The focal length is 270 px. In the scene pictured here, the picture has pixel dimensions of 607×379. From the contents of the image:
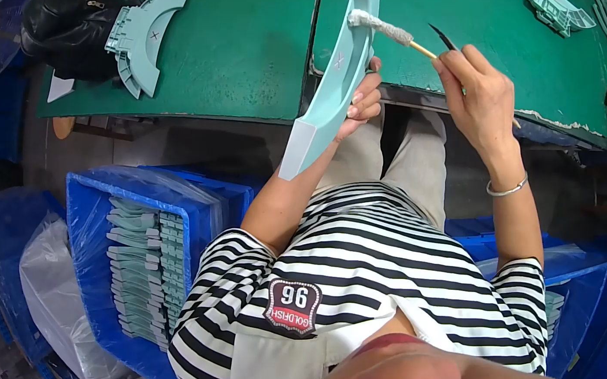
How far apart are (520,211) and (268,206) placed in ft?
1.13

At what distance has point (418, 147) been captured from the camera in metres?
0.63

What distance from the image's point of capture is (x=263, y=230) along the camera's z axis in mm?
381

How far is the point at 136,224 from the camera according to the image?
0.76 metres

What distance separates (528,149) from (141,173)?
152.6 cm

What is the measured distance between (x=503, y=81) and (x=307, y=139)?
0.701 feet

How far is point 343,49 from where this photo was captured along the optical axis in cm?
25.4

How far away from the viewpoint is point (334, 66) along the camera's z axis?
9.98 inches

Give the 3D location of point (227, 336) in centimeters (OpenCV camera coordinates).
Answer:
(-6.0, 11.1, 17.4)

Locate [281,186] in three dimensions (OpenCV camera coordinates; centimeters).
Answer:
(-3.1, -0.4, 37.4)

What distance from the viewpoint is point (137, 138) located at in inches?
50.38

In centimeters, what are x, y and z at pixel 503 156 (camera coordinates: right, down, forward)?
(21.9, -3.5, 23.1)

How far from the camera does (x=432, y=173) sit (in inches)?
23.76

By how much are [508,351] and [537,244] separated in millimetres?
184

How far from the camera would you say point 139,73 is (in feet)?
1.40

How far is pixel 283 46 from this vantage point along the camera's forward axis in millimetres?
425
